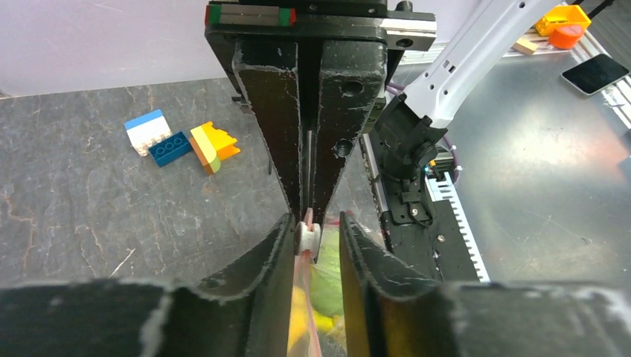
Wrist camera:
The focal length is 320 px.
> 32 centimetres — is the spot at (58, 224) closer than that to the camera?
No
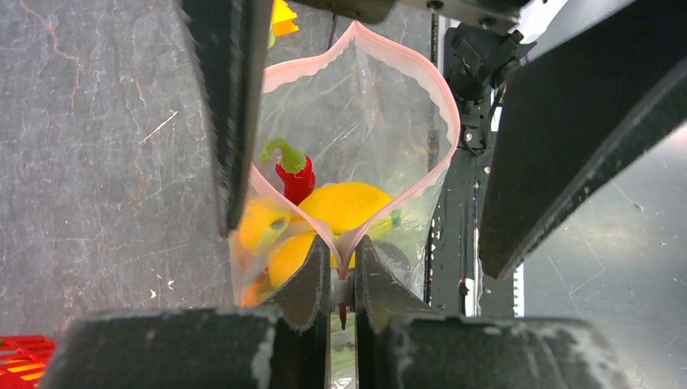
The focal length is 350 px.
> 33 centimetres — is the spot at (426, 39) closer than that to the camera?
No
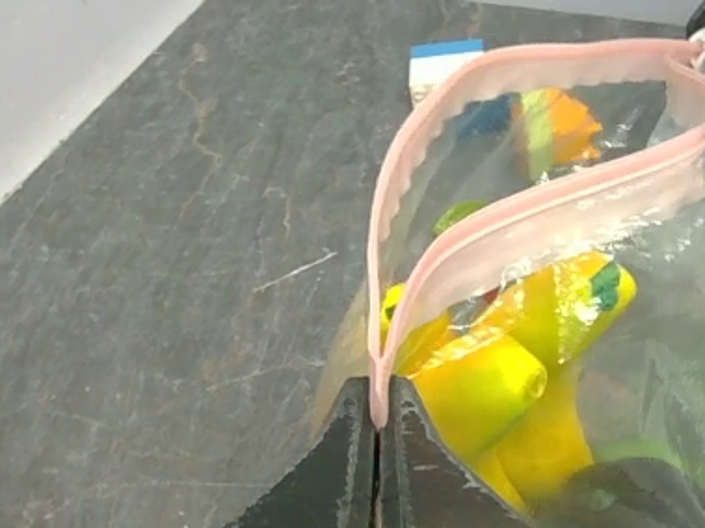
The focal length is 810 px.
> 40 centimetres — is the spot at (185, 168) closer than that to the camera?
No
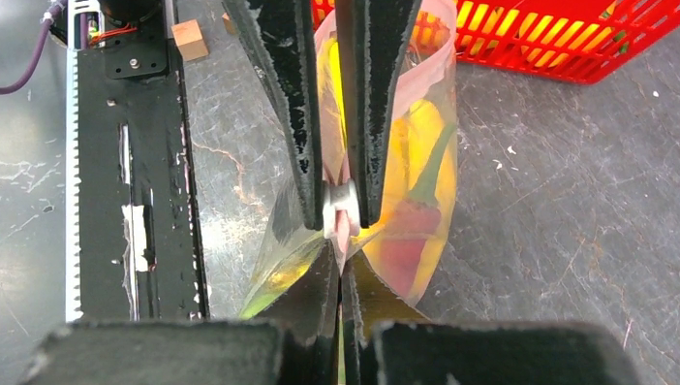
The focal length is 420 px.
> 80 centimetres — is the spot at (477, 250) closer than that to the camera?
Yes
